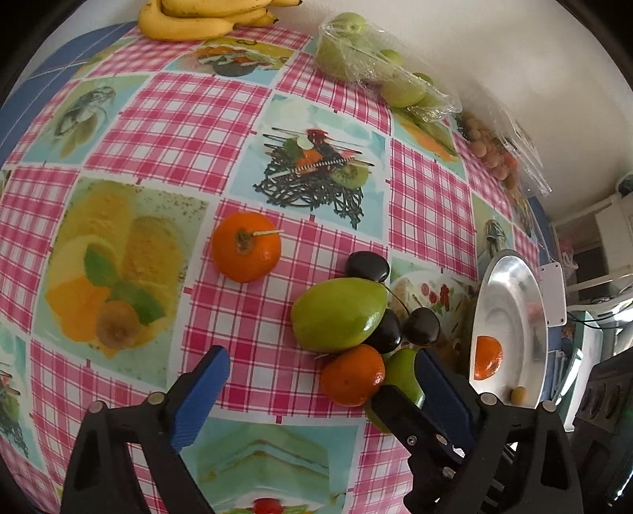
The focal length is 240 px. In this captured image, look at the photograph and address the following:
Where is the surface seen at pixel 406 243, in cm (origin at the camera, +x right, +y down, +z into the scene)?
(6.8, -2.8, 18.4)

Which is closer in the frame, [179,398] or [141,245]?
[179,398]

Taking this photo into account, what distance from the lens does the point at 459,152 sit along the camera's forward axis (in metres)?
0.266

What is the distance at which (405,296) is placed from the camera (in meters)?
0.173

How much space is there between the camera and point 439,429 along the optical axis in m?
0.086

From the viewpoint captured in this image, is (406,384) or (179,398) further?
(406,384)

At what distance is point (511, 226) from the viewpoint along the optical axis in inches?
10.94

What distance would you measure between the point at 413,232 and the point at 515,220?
10.19 inches

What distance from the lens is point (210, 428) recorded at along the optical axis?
107 millimetres

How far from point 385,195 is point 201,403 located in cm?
18.7

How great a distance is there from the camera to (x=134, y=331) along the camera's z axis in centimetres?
9.2

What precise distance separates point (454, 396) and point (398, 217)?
0.151 meters

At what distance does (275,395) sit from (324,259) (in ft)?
0.289

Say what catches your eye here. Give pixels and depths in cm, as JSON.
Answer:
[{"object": "tangerine", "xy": [351, 375], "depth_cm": 11.4}]

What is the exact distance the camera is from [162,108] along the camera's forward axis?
128 mm

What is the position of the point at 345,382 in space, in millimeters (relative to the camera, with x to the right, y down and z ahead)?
(12, 52, 113)

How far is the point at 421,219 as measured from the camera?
0.198 meters

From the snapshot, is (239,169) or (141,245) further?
(239,169)
